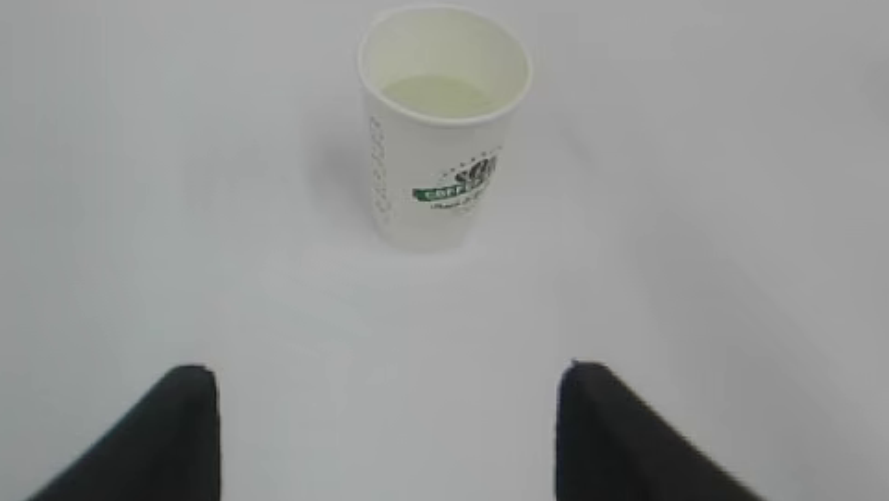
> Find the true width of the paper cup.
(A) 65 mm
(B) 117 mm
(A)
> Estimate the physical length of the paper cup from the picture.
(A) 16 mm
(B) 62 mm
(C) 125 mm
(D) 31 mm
(C)
